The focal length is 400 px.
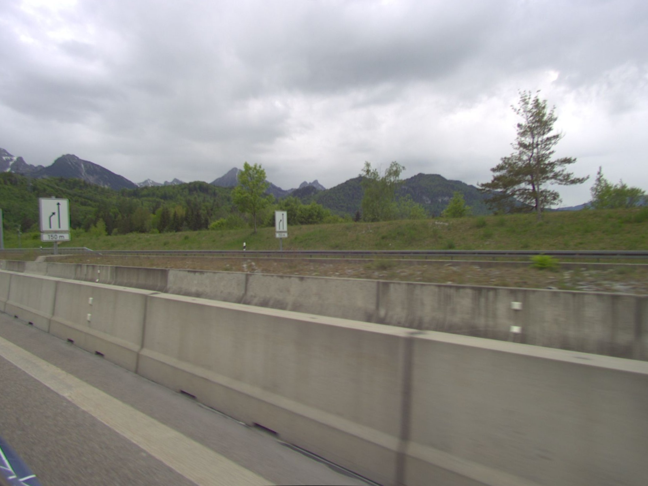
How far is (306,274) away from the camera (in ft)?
27.6

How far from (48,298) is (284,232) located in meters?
25.0

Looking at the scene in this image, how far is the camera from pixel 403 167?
37428 mm

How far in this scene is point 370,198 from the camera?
37.7m

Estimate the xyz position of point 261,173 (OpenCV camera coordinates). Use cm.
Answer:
(-635, -681, 4049)

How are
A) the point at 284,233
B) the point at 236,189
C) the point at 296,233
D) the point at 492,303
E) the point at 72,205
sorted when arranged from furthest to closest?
the point at 236,189, the point at 296,233, the point at 284,233, the point at 72,205, the point at 492,303

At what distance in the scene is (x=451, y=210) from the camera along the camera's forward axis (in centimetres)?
3297

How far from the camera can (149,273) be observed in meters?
12.1

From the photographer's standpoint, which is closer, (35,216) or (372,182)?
(35,216)

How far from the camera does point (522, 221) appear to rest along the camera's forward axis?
83.6 feet

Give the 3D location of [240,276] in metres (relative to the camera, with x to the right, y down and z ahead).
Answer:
(-1.94, 0.74, 9.31)

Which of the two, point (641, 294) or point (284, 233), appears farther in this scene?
point (284, 233)

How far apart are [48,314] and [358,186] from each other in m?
33.8

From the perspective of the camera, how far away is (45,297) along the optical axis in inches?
291

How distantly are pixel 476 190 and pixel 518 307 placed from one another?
94.5 feet

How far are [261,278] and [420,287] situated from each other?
374 centimetres

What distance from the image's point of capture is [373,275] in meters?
7.54

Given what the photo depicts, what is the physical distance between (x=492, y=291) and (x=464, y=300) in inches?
16.4

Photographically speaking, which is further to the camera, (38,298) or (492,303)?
(38,298)

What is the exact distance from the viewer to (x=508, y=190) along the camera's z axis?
30.4 metres

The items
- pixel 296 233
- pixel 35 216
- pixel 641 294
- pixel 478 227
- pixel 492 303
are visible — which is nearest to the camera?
pixel 641 294

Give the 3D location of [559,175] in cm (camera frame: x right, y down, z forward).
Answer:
(1682, -468, 2919)

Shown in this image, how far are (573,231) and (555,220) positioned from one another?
6.29 feet
